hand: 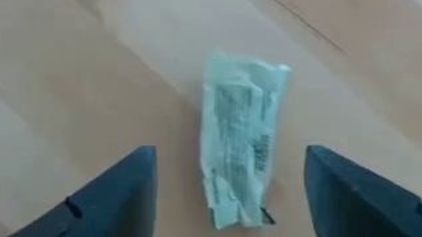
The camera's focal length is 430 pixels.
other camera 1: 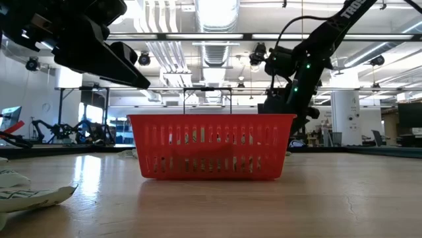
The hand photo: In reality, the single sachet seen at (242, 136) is 2.6 cm wide.
